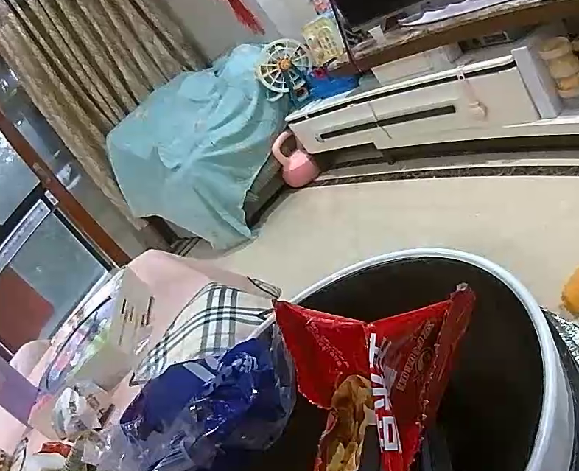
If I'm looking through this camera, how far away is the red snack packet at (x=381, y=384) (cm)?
It's about 10.9cm away.
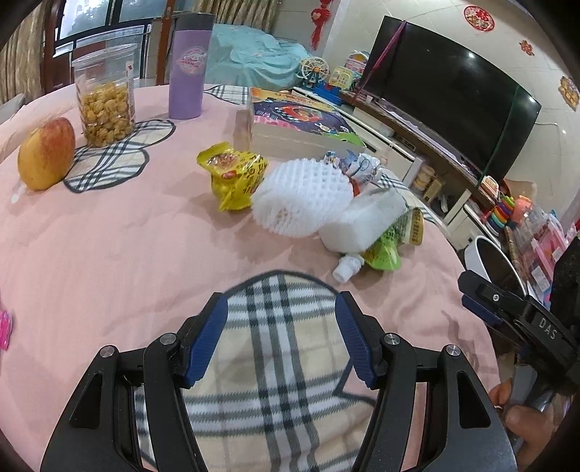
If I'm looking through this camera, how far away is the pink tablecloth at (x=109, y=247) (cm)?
It's about 14.3cm away.
